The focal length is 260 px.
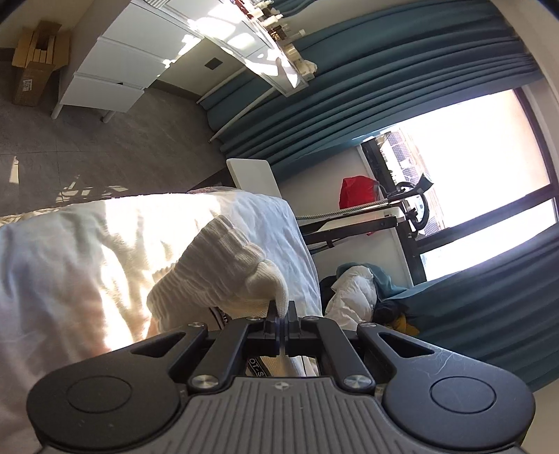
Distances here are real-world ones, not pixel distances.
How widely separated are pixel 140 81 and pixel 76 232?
96.0cm

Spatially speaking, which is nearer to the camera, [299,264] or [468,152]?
[299,264]

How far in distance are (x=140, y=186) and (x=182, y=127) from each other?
0.628 metres

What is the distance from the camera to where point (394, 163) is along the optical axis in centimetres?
155.0

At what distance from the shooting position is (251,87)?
5.044ft

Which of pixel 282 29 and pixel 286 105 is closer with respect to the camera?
pixel 282 29

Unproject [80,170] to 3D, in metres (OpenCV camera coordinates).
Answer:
(-0.835, -0.303, 0.812)

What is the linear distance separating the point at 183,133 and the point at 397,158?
1.400m

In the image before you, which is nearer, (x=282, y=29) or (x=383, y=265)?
(x=282, y=29)

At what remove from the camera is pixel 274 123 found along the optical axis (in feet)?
5.200

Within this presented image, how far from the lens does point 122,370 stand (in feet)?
0.188

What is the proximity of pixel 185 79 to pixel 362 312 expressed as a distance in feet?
5.886

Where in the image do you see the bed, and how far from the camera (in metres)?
(87, 244), 0.199 metres

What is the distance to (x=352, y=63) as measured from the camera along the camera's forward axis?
4.271 ft

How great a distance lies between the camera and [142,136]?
117.8cm

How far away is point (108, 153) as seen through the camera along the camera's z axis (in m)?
0.965

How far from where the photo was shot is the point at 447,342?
143.9 cm

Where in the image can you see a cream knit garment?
(217,265)

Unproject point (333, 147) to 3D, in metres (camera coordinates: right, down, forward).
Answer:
(0.302, -0.570, 1.453)
